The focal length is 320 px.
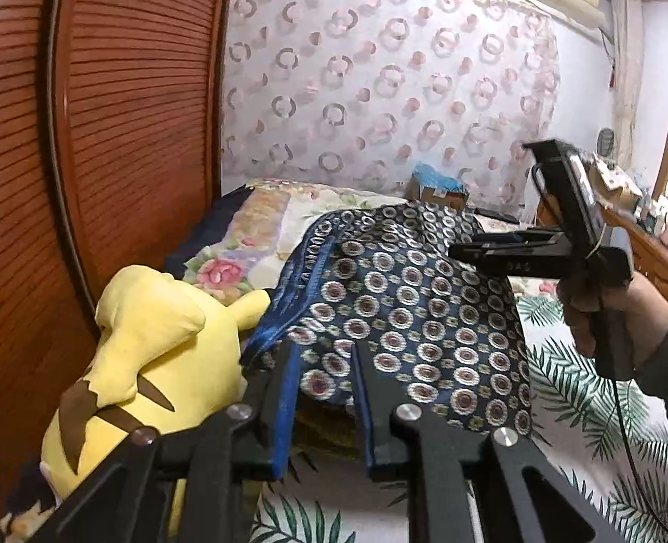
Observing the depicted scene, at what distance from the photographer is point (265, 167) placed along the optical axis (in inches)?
80.08

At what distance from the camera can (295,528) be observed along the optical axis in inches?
5.88

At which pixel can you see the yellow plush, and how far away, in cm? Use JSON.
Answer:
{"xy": [148, 354], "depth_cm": 32.8}

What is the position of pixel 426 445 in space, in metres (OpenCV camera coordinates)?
(0.022, 0.040, 0.064)

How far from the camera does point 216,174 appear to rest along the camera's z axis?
1141 millimetres

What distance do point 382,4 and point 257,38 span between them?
80.6cm

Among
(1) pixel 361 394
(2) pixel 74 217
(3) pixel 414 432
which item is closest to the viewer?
(3) pixel 414 432

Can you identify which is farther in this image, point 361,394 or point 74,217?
point 74,217

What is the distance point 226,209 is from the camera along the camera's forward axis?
3.455 ft

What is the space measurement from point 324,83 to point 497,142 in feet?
3.930

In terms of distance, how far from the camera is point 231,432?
69 millimetres

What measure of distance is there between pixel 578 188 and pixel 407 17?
198.4 centimetres

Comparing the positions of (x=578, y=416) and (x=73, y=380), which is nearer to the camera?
(x=578, y=416)

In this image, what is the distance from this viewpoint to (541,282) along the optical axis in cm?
43.1

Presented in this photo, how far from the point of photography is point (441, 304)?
210 mm

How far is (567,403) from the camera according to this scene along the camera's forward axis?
238 millimetres

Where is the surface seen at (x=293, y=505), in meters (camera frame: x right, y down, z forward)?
(-0.025, 0.150, 0.162)

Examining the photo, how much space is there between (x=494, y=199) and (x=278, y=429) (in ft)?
7.642
